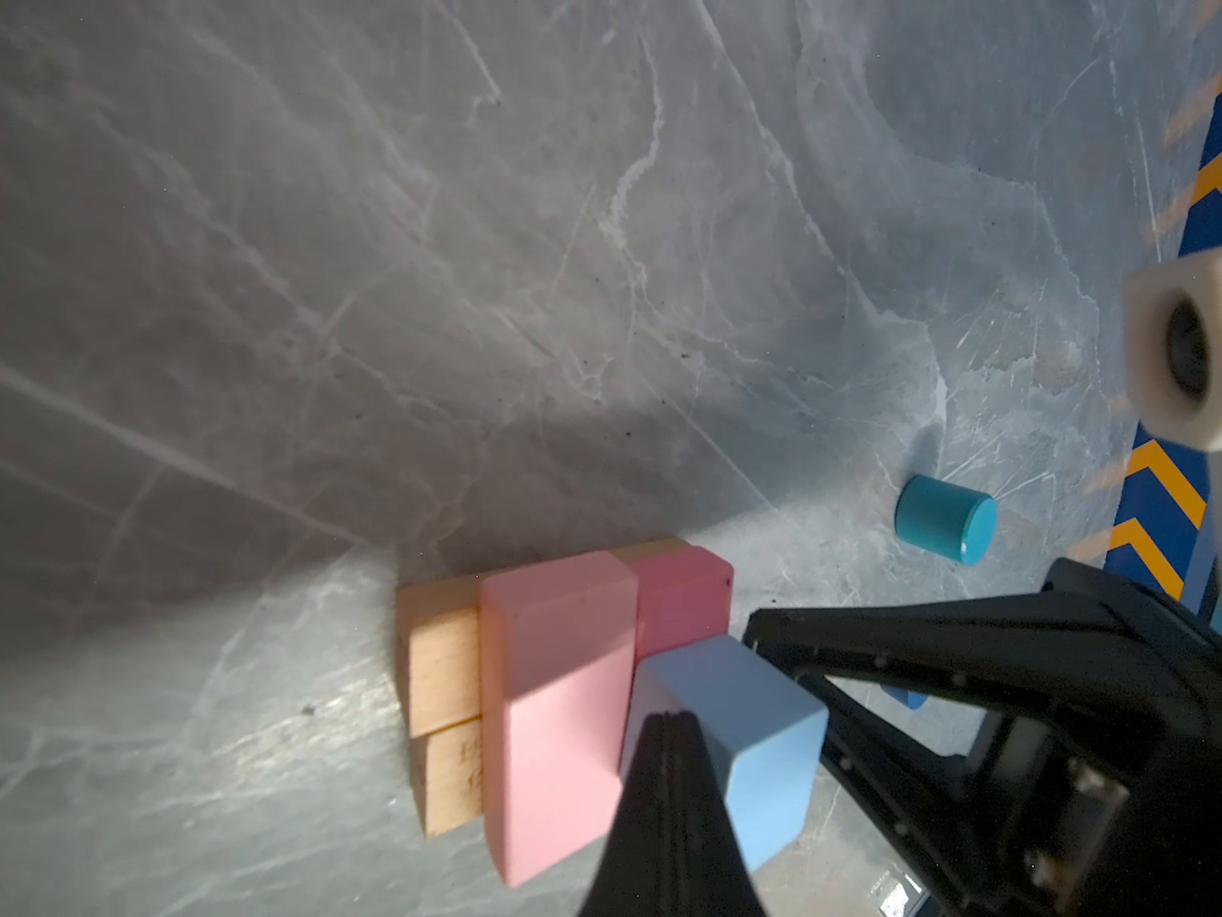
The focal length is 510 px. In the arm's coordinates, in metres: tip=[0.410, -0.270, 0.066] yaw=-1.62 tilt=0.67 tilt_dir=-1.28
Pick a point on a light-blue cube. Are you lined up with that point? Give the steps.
Light-blue cube: at (738, 715)
Spot straight below the gripper: (609, 684)
Gap right in the image ~ 0.016 m
Gap up in the image ~ 0.000 m
Image right, in the arm's axes = (cos(yaw), sin(yaw)) = (cos(-1.62), sin(-1.62)) = (-0.049, -0.999)
Image up, in the arm's axes = (-sin(yaw), cos(yaw)) = (0.999, -0.049)
Move = gap right * image right + gap up * image up = 0.016 * (-0.049, -0.999) + 0.000 * (0.999, -0.049) = (-0.001, -0.016) m
Target = tip + move = (0.410, -0.270) + (-0.001, -0.016) = (0.409, -0.286) m
Length of the move = sqrt((-0.001)**2 + (-0.016)**2) = 0.016 m
Lined up (within 0.02 m)? 0.016 < 0.02, so yes
